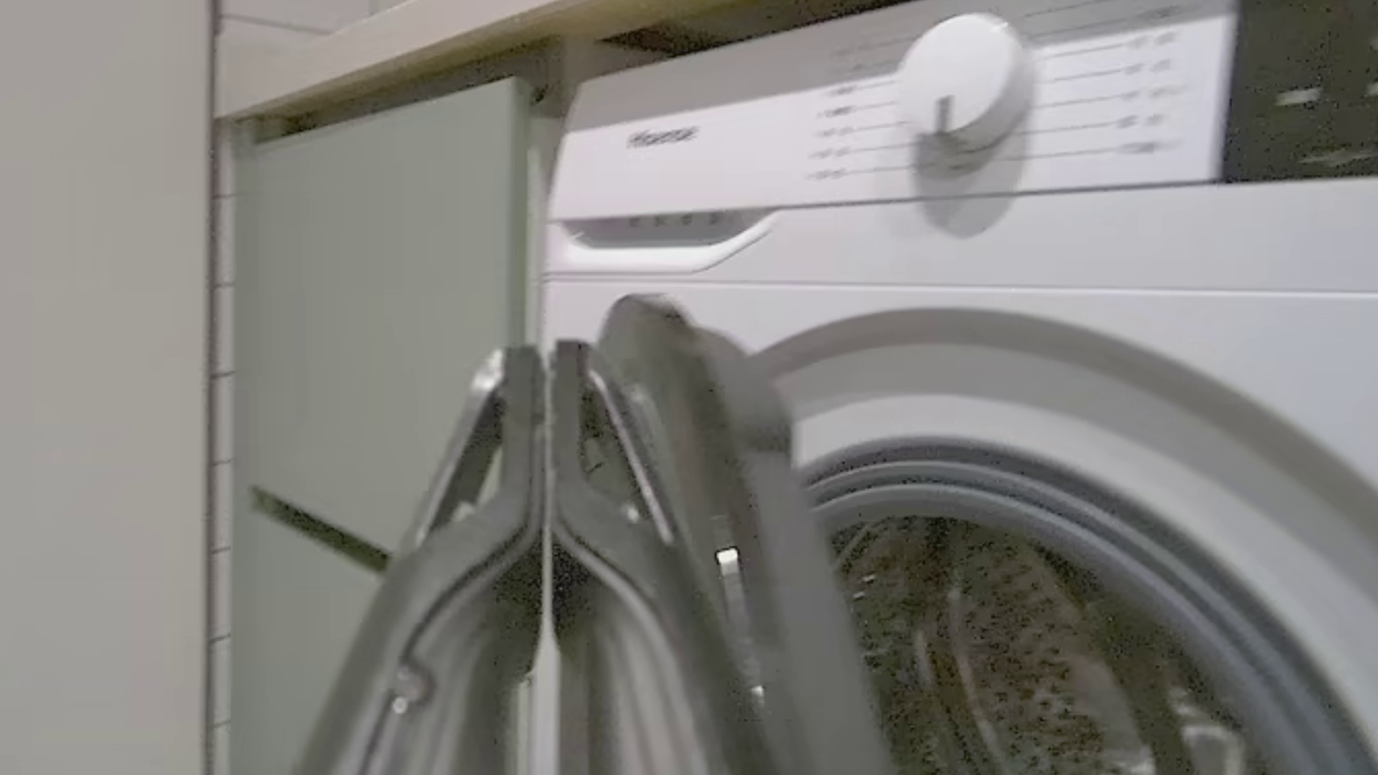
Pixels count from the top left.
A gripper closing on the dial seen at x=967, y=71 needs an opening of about 5.7 centimetres.
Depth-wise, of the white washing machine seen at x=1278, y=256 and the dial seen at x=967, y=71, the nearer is the white washing machine.
